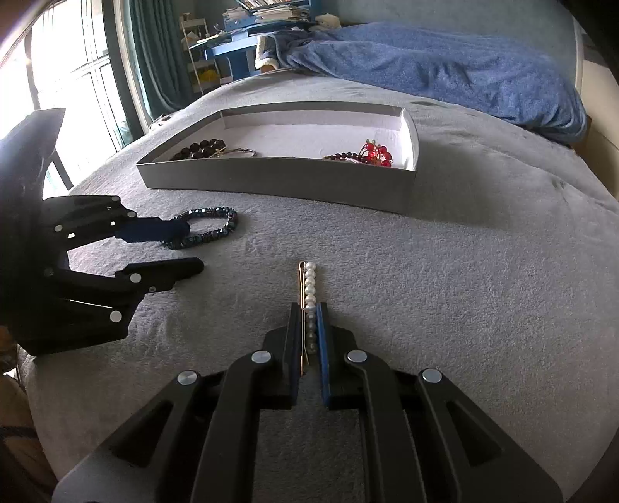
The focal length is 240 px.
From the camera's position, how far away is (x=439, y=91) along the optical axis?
1.924ft

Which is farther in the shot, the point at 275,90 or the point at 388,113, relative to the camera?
the point at 275,90

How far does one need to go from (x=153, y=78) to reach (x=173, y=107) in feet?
1.098

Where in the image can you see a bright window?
(69, 58)

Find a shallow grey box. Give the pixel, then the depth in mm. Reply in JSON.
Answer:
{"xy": [271, 178], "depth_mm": 178}

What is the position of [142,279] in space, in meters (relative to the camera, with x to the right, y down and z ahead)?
(-0.096, 0.015, 0.115)

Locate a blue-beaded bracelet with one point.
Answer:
(220, 223)

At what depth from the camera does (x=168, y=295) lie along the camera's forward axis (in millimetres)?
130

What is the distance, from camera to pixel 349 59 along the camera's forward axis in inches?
27.14

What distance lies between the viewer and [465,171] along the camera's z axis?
212 millimetres

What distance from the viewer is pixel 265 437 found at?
3.03 inches

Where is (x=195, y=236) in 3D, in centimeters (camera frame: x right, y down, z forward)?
(-8.2, -1.3, 16.1)

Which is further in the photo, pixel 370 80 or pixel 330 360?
pixel 370 80

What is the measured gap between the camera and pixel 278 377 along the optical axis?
0.235 feet

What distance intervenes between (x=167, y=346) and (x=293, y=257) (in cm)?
9.1

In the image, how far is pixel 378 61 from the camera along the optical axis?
2.107 ft

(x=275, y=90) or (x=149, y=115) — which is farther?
(x=149, y=115)

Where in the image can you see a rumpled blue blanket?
[445,65]

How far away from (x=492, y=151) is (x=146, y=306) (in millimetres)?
460

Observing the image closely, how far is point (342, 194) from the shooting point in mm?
170

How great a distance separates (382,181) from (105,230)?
0.650 ft
